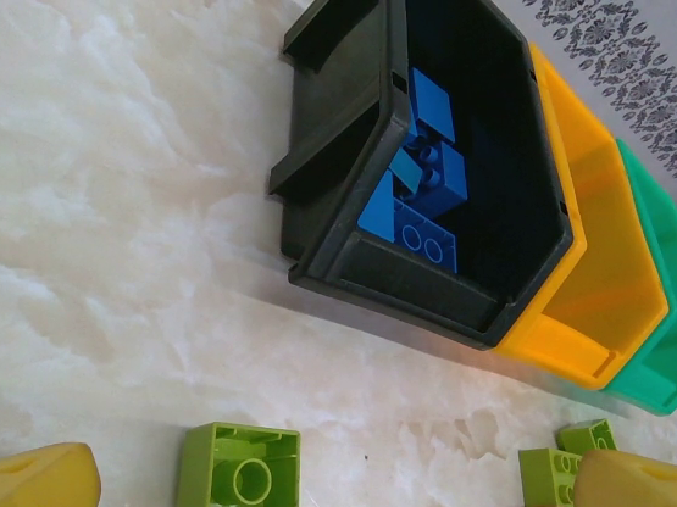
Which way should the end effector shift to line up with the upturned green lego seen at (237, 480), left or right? Left.
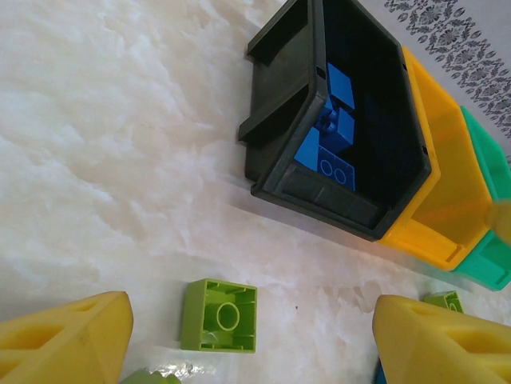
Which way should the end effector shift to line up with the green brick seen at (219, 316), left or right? Left.
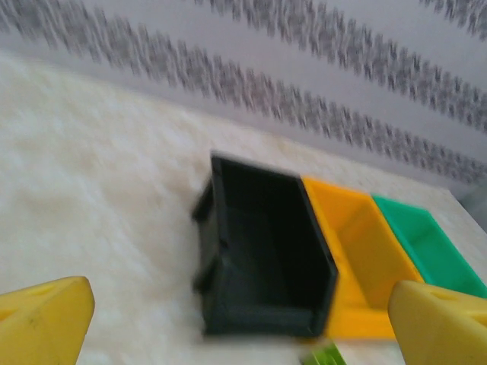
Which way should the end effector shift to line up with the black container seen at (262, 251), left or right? Right.
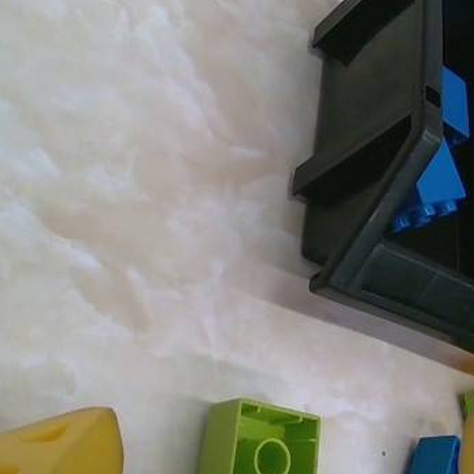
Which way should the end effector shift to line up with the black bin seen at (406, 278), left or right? Right.
